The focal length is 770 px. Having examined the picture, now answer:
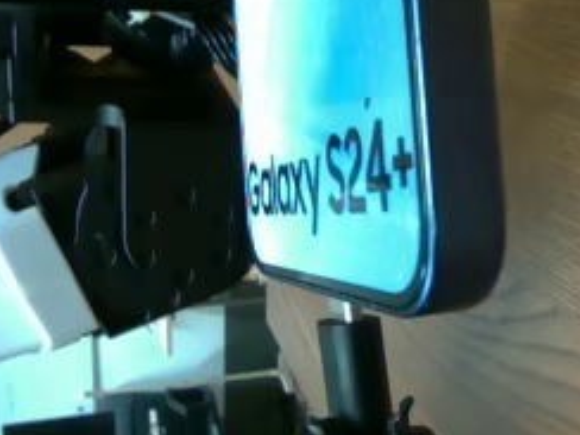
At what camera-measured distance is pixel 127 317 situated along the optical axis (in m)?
0.261

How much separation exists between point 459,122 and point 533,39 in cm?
28.3

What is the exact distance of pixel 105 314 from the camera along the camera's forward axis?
0.262 meters

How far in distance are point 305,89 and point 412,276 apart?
0.121 ft

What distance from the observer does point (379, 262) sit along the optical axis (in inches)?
3.05

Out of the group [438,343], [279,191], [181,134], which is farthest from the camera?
[438,343]

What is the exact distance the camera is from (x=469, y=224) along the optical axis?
6.7 cm

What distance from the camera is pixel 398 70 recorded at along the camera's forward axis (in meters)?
0.069

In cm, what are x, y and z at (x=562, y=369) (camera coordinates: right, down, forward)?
(11.6, 6.5, 31.9)

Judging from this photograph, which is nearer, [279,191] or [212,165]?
[279,191]

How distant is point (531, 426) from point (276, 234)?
0.271m

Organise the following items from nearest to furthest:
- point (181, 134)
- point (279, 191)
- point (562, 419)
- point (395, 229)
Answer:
point (395, 229)
point (279, 191)
point (181, 134)
point (562, 419)

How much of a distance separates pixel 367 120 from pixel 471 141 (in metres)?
0.015

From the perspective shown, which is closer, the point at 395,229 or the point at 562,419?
the point at 395,229

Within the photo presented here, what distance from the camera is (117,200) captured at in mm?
248

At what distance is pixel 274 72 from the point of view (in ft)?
0.370

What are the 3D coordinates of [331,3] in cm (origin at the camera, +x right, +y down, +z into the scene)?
(0.5, -2.4, 8.6)

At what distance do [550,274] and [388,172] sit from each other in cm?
27.1

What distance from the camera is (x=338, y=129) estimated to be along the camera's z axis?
0.285 feet

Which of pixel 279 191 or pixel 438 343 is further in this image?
pixel 438 343

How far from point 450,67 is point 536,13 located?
0.924 feet

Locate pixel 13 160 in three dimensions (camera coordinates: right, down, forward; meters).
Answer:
(-0.092, -0.020, 0.274)

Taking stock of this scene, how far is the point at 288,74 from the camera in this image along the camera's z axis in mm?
106
